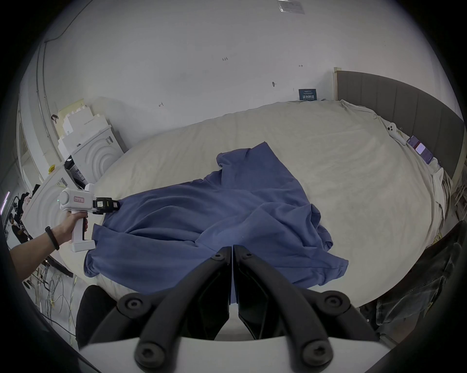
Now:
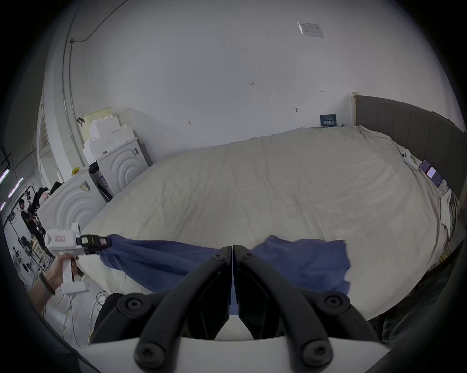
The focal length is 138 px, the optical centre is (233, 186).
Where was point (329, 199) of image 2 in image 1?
[305, 167]
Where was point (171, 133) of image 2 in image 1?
[144, 116]
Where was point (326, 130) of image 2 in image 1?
[305, 103]
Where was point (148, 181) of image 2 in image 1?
[121, 167]
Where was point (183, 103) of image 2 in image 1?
[154, 84]
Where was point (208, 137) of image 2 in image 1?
[182, 116]
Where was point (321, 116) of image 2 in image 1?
[300, 90]
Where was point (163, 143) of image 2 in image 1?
[137, 128]
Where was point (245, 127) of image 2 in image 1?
[219, 103]
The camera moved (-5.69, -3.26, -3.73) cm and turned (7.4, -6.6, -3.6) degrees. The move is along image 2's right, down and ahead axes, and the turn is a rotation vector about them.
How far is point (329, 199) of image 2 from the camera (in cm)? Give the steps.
Same point in image 1: (305, 167)
Lens distortion: too large to triangulate
Depth: about 34.3 cm
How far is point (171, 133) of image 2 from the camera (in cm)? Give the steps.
Same point in image 1: (144, 116)
Lens distortion: too large to triangulate
Depth: about 124.9 cm
